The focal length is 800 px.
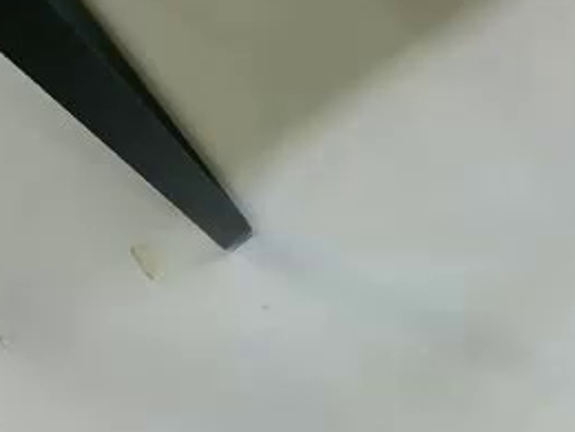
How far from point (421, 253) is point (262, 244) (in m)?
0.050

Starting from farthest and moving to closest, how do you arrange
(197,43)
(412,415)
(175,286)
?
1. (197,43)
2. (175,286)
3. (412,415)

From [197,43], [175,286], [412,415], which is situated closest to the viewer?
[412,415]

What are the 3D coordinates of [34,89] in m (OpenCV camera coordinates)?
(-0.091, -0.048, 0.280)

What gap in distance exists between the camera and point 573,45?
25.5 cm

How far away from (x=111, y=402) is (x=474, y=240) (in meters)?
0.125

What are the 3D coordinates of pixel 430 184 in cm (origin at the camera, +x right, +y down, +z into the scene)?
(4.5, -1.0, 25.0)

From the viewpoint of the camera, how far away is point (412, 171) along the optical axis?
252mm

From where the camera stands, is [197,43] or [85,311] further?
[197,43]

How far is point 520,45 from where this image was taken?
10.16 inches

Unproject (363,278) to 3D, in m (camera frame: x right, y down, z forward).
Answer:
(0.024, 0.019, 0.245)

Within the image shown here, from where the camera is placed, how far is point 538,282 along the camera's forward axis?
0.778 ft

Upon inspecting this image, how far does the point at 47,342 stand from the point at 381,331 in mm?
109

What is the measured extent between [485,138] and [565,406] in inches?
3.44

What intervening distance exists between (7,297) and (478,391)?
0.158 metres

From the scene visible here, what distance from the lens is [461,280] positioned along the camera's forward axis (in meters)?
0.241

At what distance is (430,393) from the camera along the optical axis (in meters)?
0.233

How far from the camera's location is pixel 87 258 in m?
0.260

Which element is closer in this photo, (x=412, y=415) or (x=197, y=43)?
(x=412, y=415)

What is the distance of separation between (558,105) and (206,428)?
0.502ft

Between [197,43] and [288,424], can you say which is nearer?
[288,424]

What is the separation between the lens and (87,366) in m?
0.251

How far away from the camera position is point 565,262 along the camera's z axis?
237 millimetres
